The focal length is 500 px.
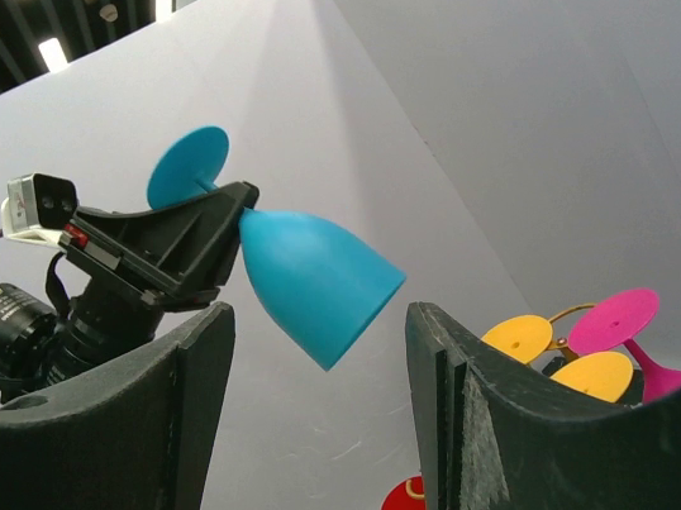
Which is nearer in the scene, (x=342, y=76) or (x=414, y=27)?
(x=414, y=27)

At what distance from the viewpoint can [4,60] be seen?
9.018ft

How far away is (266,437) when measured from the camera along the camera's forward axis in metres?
0.846

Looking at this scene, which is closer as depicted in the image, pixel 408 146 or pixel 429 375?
pixel 429 375

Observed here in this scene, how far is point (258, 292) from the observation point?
308 millimetres

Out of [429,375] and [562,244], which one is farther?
[562,244]

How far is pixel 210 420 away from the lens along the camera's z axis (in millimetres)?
119

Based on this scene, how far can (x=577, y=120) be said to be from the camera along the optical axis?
27.43 inches

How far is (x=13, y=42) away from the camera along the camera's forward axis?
8.809ft

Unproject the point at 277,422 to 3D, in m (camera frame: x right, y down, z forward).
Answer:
(-0.107, 0.286, 0.854)

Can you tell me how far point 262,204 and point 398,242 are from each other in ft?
0.871

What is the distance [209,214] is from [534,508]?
0.299m

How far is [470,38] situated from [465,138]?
0.183 m

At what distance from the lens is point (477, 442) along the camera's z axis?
0.077m

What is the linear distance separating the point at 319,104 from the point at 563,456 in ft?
3.029

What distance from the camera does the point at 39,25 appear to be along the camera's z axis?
269.1cm

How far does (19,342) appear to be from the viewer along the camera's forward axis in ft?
1.120

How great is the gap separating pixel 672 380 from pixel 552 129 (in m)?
0.464

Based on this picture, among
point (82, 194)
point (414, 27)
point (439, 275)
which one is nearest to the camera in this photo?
point (82, 194)

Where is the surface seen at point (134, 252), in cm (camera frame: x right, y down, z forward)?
(-13.6, -0.2, 32.9)

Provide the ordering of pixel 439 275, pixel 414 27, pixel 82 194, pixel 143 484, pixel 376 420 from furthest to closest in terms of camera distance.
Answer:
pixel 439 275 > pixel 376 420 > pixel 414 27 > pixel 82 194 > pixel 143 484

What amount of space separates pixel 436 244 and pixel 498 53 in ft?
1.217

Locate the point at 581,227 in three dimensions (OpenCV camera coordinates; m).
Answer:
(0.391, -0.045, 0.797)
